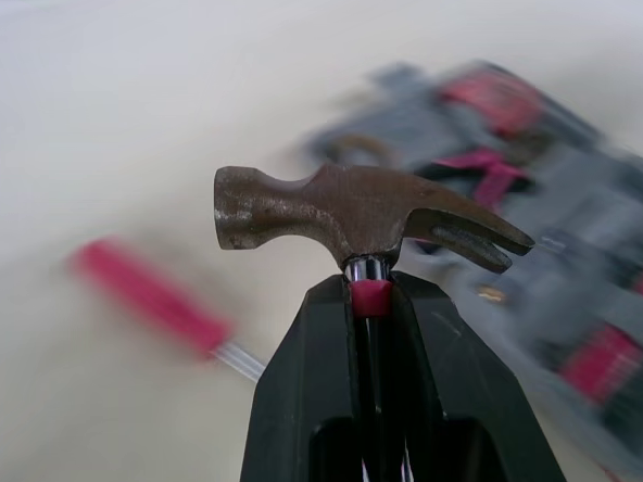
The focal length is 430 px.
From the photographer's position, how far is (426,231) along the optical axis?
4.37 inches

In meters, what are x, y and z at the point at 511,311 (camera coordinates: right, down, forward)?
(0.095, 0.035, 0.210)

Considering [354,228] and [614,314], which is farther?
[614,314]

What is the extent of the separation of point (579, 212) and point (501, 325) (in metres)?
0.103

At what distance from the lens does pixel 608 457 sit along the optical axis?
180 millimetres

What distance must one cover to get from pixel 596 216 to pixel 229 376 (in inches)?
9.01

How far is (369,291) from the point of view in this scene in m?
0.092

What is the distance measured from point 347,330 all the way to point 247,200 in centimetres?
5.0

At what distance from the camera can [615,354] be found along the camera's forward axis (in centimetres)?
20.0

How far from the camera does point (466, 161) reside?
0.270 meters

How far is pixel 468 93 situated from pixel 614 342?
0.194m

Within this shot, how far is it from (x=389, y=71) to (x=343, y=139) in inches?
3.67

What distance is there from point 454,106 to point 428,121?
2.8 cm

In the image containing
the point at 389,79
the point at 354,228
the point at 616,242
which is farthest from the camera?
the point at 389,79

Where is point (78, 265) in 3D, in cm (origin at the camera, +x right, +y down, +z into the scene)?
(-12.1, 1.2, 21.4)

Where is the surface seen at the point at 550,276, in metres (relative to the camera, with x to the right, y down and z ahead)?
(0.122, 0.019, 0.224)

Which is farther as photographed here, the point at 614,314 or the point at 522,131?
the point at 522,131

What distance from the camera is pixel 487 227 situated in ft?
0.358

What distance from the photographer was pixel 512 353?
19.5 cm

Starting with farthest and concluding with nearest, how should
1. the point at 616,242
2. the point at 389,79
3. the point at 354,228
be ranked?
the point at 389,79, the point at 616,242, the point at 354,228

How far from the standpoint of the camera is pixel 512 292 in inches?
8.57

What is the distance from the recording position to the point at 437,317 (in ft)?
0.237

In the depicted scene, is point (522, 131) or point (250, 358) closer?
point (250, 358)
